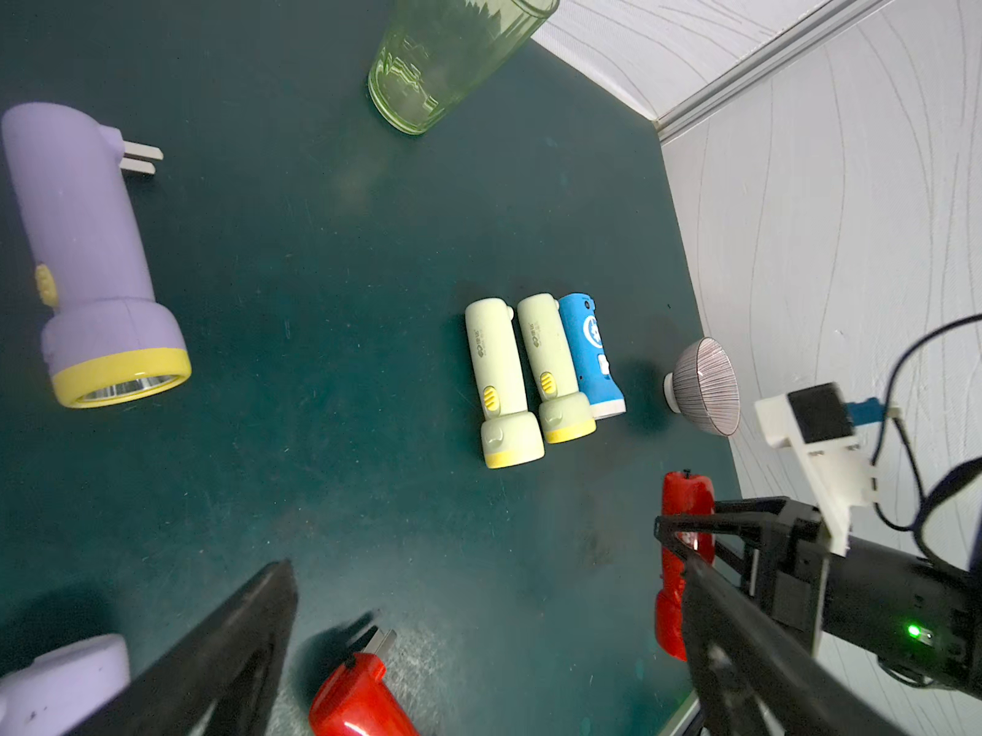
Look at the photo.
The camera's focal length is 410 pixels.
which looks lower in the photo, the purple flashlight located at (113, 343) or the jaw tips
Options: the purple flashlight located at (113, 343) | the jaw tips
the jaw tips
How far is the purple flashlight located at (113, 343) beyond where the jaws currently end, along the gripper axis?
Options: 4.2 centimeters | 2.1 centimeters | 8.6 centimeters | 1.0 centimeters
8.6 centimeters
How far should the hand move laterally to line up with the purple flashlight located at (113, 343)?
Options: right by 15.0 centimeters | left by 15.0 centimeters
left by 15.0 centimeters
